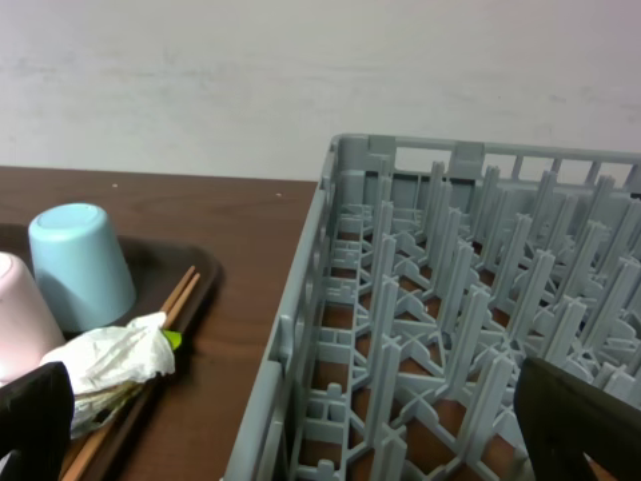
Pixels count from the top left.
The spot at (107,344) and the spot at (406,156): how much farther off is the second one? My estimate is 233 mm.
